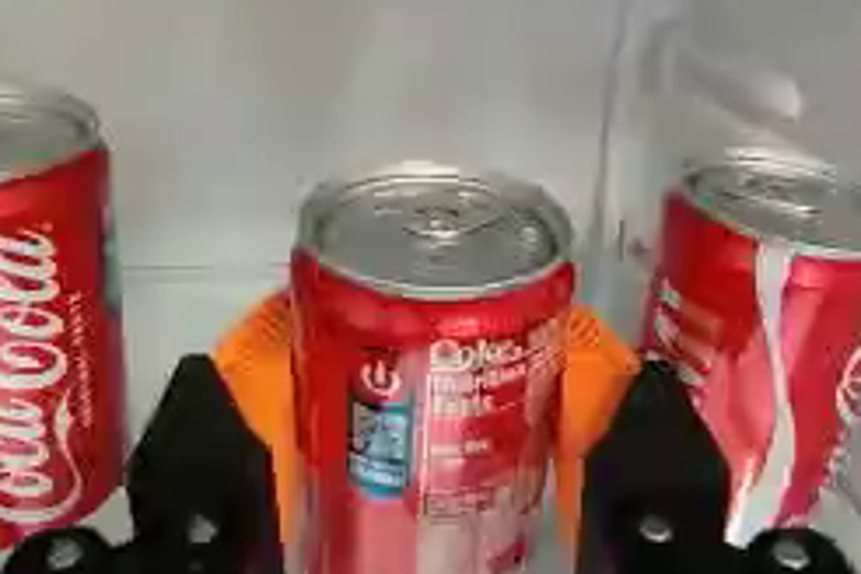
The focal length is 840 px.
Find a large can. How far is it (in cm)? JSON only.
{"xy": [467, 344], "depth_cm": 13.9}
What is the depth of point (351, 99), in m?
0.347
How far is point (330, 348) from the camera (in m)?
0.146
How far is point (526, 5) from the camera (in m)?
0.344
